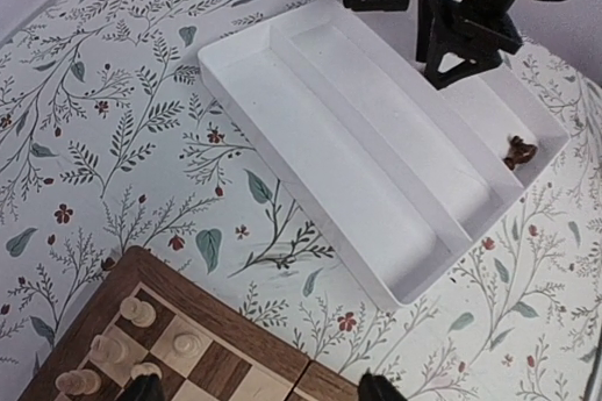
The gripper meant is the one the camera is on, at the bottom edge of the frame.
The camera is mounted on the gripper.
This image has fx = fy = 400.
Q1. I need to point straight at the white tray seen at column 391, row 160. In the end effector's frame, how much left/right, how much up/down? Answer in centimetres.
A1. Go 10.6 cm to the right and 2.3 cm down.

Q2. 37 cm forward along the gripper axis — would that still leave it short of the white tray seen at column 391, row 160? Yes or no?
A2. No.

